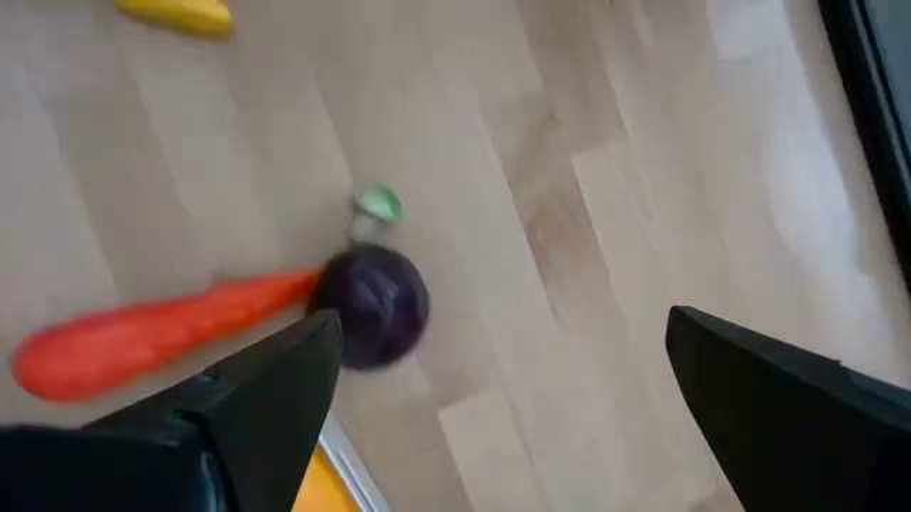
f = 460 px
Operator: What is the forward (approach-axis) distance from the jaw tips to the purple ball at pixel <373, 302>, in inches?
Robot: 4.5
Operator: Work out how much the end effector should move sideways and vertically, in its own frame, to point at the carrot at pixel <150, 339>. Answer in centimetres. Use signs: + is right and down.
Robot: -16.3, 6.2
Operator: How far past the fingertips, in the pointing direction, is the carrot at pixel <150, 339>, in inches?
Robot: 4.0
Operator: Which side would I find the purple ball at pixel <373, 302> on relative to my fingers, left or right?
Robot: left
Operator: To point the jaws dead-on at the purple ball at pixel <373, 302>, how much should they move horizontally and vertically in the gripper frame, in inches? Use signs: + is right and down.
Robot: -2.1, 1.8
